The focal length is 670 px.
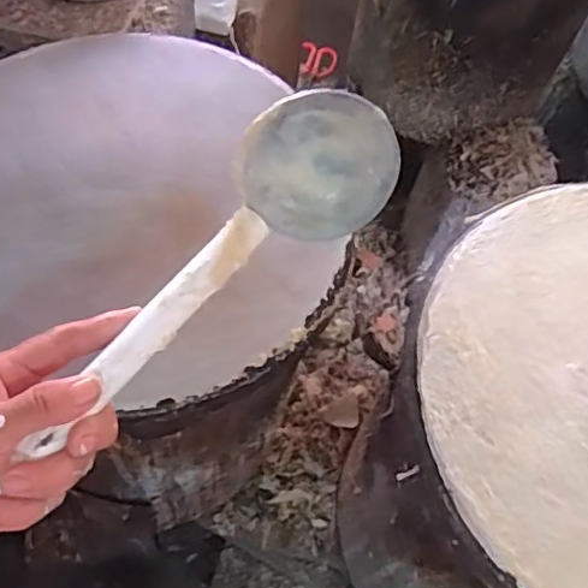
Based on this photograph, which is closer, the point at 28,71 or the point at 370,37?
the point at 28,71

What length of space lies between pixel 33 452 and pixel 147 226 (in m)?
0.248

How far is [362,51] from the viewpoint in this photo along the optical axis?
120.0 cm

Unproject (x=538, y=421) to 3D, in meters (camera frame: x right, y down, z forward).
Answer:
(0.170, 0.089, 0.499)

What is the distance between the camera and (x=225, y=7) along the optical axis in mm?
887

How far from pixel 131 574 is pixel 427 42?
100.6cm

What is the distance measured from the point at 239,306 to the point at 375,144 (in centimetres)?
18.0

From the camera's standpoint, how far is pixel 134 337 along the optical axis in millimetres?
343

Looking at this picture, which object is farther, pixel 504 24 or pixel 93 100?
pixel 504 24

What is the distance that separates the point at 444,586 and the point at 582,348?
0.234 metres

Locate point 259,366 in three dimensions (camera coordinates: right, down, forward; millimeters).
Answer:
(-28, 52, 498)

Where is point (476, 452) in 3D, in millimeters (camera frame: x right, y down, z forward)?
(125, 109, 489)

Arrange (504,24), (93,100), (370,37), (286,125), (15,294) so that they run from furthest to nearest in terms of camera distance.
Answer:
(370,37)
(504,24)
(93,100)
(15,294)
(286,125)

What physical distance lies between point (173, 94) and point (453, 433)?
371mm

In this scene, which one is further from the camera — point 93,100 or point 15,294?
point 93,100

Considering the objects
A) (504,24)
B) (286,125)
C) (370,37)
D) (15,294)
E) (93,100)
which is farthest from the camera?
(370,37)

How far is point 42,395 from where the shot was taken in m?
0.312

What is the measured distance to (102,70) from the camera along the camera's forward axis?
23.71 inches

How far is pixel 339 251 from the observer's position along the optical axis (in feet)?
1.797

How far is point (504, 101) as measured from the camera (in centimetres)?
113.1

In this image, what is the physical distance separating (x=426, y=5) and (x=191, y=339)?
2.426 feet

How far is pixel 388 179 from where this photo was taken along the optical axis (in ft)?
1.295

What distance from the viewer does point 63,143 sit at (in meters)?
0.555
